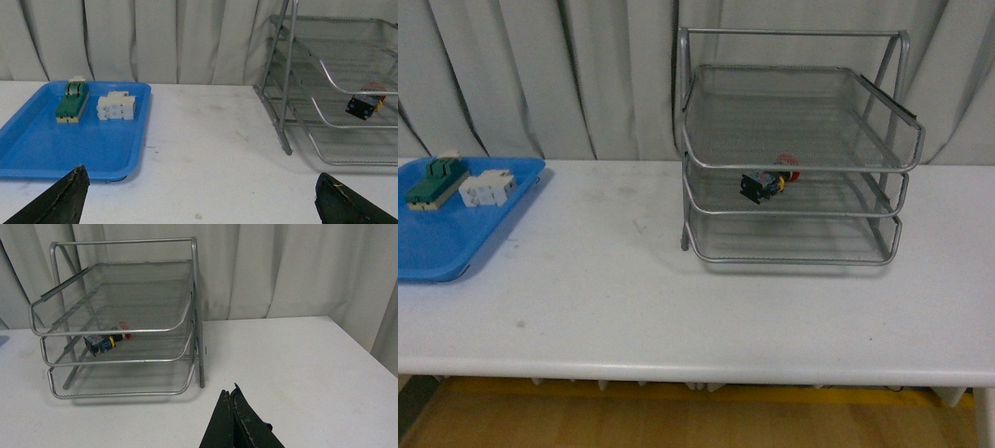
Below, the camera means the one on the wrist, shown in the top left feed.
camera depth of the flat blue tray at (39, 150) - 20 inches
farther item, the button at (366, 104) vs the green-and-cream block at (72, 101) - the green-and-cream block
the green-and-cream block at (72, 101) - width - 2 inches
